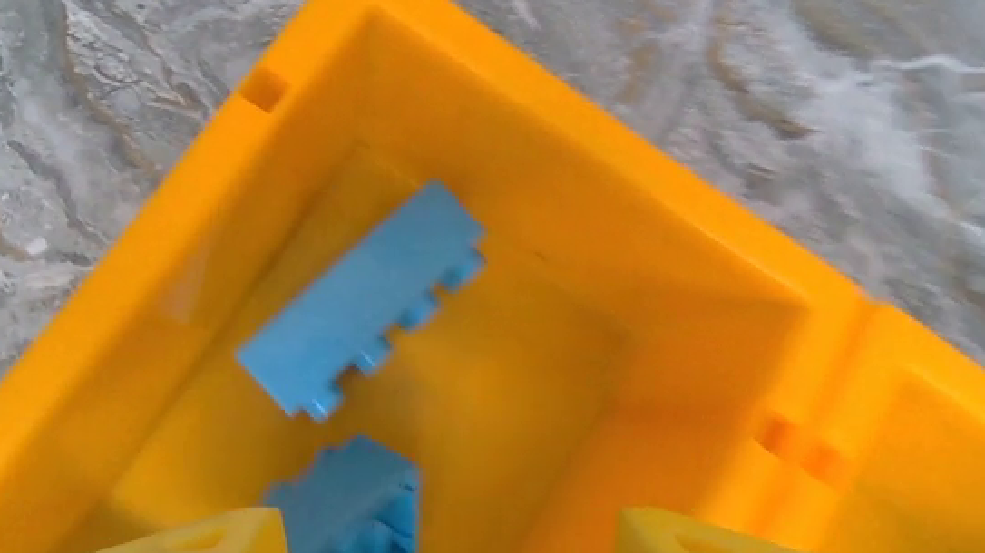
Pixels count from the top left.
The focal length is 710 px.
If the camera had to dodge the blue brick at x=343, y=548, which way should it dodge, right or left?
right
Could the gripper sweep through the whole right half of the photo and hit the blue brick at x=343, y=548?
no
